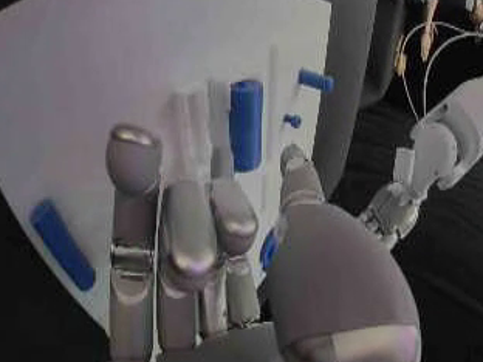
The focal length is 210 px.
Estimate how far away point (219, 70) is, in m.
0.150
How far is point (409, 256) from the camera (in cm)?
98.3
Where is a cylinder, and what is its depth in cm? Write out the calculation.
Position in the image: (246, 122)
Edge pixels: (229, 126), (260, 126)
Size in the image = 260 - 229 = 31 px
True size: about 2.4 cm
Distance from the camera = focal length * true size / size in the image = 210 * 2.4 / 31 = 16.3 cm
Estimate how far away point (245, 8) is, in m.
0.145
